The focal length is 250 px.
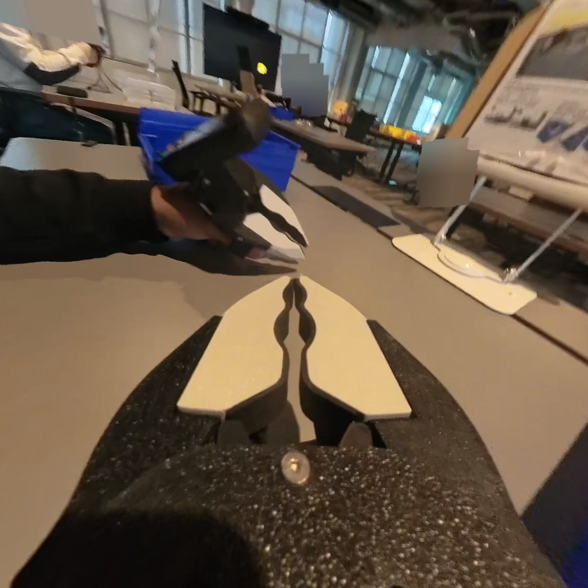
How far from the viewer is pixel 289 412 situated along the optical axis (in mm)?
189

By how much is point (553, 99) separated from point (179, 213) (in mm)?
558

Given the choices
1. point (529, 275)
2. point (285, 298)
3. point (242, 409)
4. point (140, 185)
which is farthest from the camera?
point (529, 275)

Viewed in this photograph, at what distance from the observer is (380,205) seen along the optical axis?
67.5cm

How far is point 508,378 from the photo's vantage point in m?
0.263

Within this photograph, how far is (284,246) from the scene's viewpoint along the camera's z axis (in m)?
0.296

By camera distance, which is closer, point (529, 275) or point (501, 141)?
point (501, 141)

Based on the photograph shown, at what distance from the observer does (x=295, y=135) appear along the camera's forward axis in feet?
8.857

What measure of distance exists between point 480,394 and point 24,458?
13.67 inches

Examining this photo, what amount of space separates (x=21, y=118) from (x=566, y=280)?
4.607 metres

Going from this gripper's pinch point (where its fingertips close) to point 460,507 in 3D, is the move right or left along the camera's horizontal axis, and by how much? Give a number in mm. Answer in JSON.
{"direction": "right", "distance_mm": 30}

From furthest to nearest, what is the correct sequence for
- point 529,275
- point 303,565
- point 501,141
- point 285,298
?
point 529,275
point 501,141
point 285,298
point 303,565

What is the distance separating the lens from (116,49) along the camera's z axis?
4.501m

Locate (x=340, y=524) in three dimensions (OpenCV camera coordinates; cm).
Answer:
(0.8, 3.9, 4.1)

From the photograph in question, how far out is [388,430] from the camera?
5.8 cm

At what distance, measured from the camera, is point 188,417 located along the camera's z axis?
6.1 cm

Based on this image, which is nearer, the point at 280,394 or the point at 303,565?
the point at 303,565

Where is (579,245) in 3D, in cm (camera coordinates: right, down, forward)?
(128.3, -21.7, 110.8)

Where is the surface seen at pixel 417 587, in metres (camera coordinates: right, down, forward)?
(0.018, 0.043, 0.036)

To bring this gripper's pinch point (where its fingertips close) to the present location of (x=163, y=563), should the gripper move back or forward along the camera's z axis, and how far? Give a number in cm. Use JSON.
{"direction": "back", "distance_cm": 10.6}

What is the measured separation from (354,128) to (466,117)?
301.6 centimetres

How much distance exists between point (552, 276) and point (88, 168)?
3776 mm

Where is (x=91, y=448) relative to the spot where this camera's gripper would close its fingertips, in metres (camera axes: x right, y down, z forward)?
(-0.122, 0.104, 0.006)

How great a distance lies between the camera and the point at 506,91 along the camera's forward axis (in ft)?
1.330

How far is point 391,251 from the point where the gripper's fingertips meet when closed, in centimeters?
36.7

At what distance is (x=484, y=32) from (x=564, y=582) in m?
8.022
